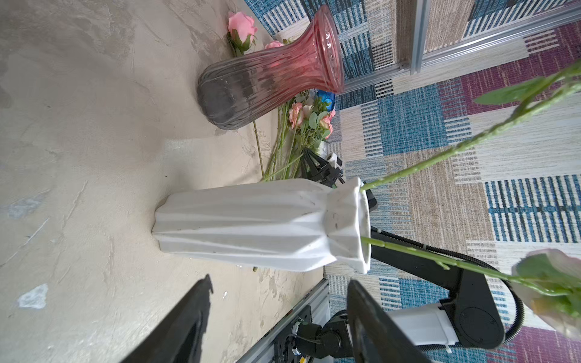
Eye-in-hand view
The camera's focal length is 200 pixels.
How far into the scene is the surface at (227, 205), counting from the camera in cm?
Estimated at 19.9 cm.
Estimate the camera's range to the surface at (93, 161). [cm]
21.0 cm.
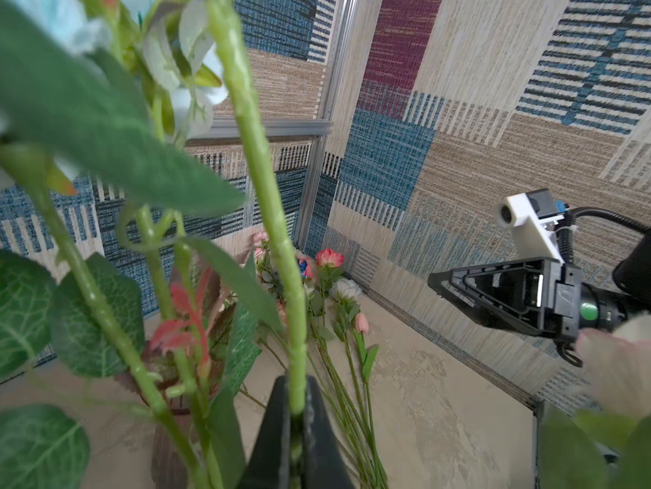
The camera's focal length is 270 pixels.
How far into the scene is the surface at (528, 375), counting from the camera in cm?
Estimated at 67.7 cm.
Estimate the camera's range to the surface at (182, 108). [cm]
10.7 cm.
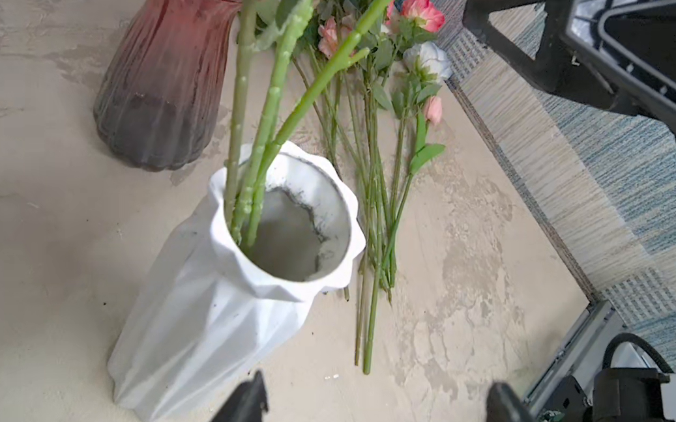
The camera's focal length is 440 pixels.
How far into the scene is the surface at (551, 167), counting from the camera in cm?
Estimated at 74.1 cm.
Estimate the camera's range to the surface at (334, 344). [cm]
44.8 cm.
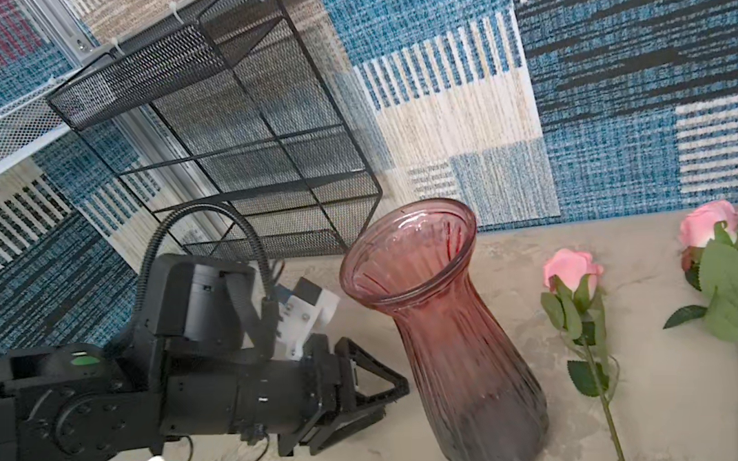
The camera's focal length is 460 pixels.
How far into the scene is the surface at (725, 134), counting from the camera in cm?
Estimated at 48.0 cm.
Estimate the camera's range to the surface at (489, 255). [cm]
60.9 cm.
